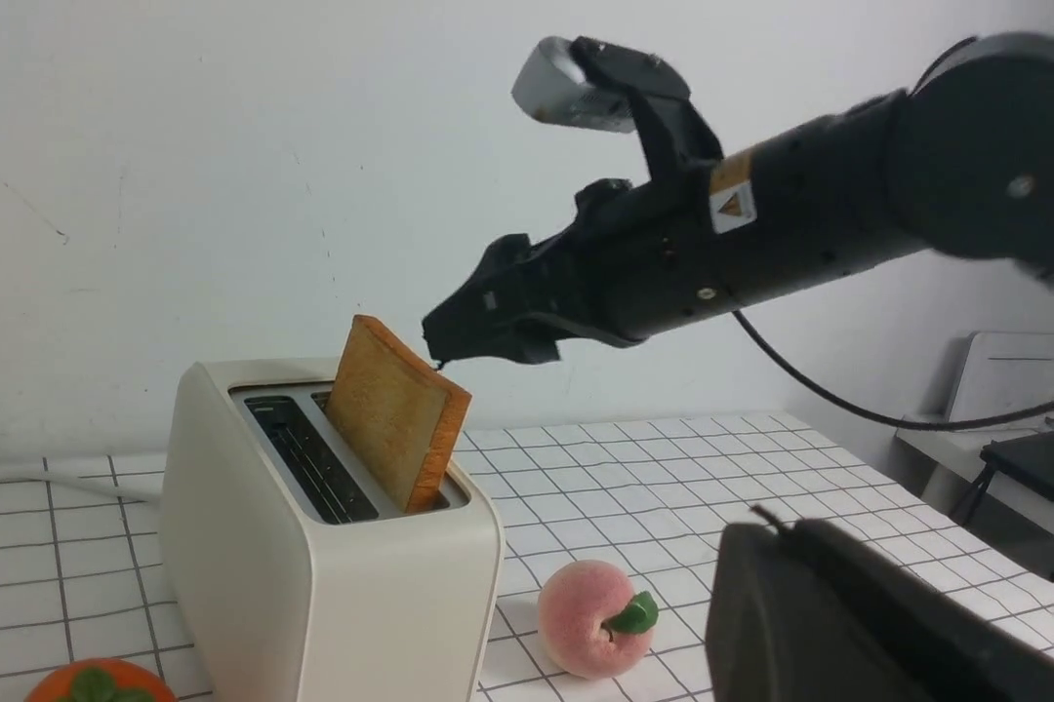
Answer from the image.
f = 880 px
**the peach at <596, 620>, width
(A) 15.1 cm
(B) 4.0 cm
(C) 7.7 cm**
(C) 7.7 cm

